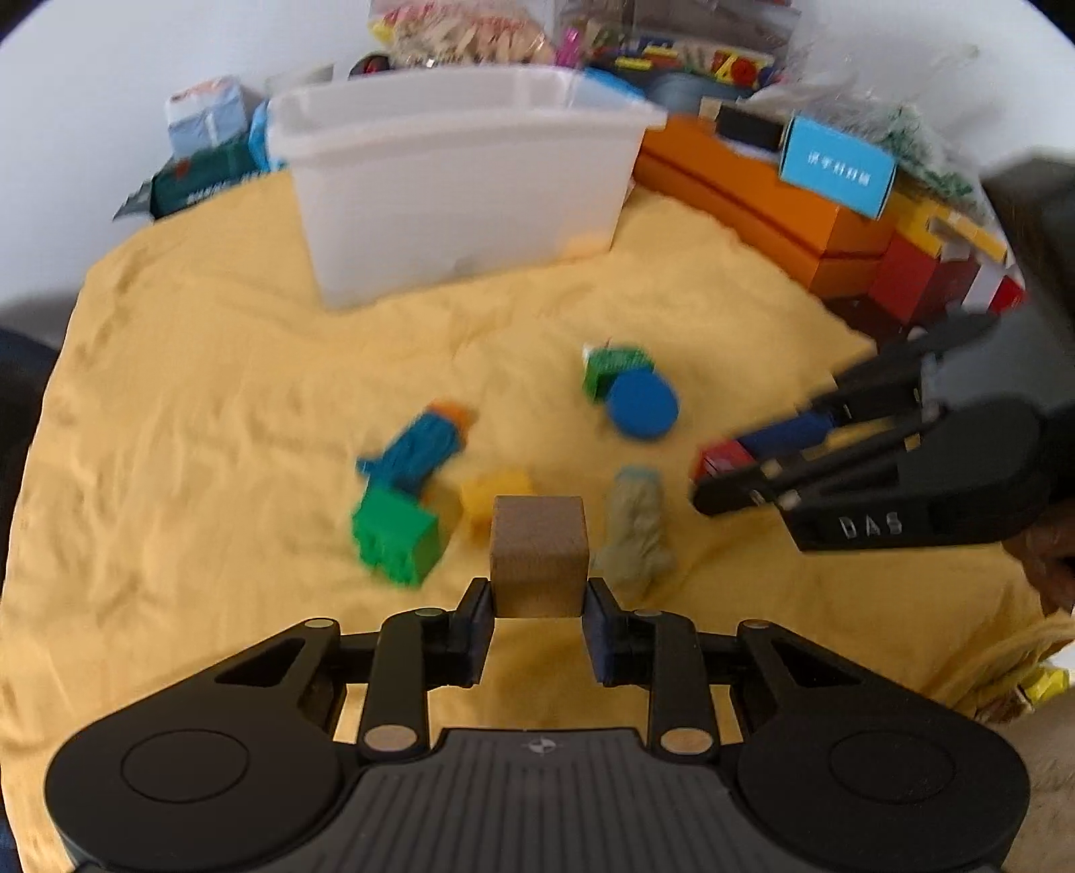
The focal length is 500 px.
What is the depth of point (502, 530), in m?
0.14
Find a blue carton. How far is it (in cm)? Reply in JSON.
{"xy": [840, 164], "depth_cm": 30.9}
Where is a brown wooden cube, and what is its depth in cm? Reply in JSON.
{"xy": [537, 554], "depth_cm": 13.8}
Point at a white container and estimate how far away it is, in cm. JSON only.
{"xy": [457, 195], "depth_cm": 29.2}
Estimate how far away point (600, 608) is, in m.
0.12
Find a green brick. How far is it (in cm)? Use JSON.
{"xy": [396, 537], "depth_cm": 18.8}
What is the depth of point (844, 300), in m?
0.42
